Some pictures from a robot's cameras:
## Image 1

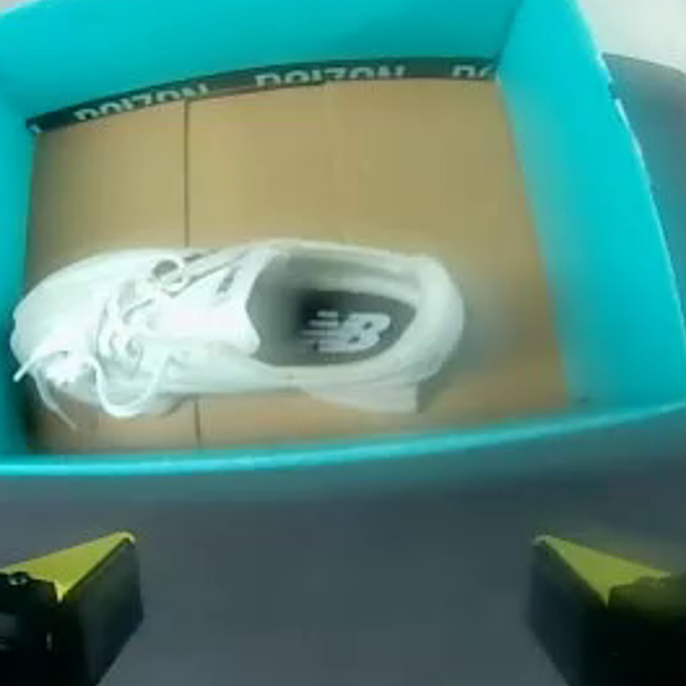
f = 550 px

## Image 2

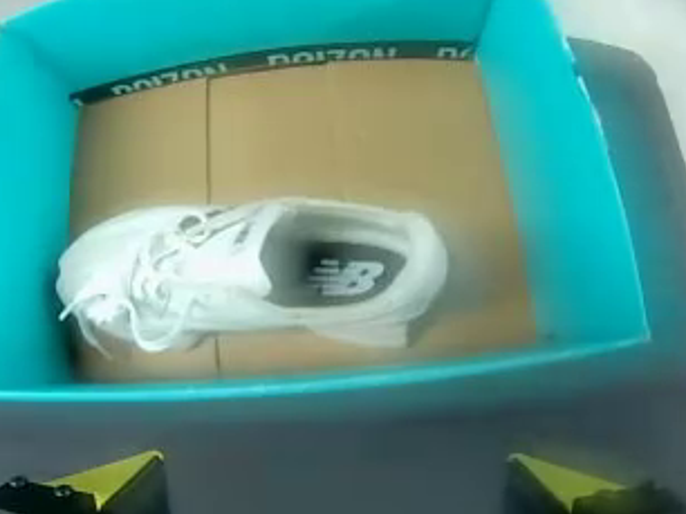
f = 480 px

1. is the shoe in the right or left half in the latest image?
left
